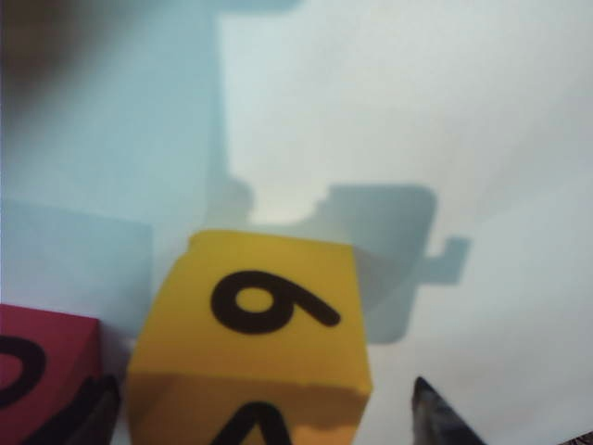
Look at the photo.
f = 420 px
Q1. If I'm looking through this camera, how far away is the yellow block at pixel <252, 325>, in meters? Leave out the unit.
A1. 0.092

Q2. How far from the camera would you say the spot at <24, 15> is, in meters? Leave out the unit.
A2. 0.095

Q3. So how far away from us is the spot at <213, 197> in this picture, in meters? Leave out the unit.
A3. 0.120

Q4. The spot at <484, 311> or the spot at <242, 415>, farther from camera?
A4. spot at <484, 311>

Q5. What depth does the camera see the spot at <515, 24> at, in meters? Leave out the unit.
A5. 0.096

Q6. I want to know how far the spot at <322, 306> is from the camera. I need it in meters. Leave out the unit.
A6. 0.100

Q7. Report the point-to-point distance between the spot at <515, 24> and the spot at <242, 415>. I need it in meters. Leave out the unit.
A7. 0.105

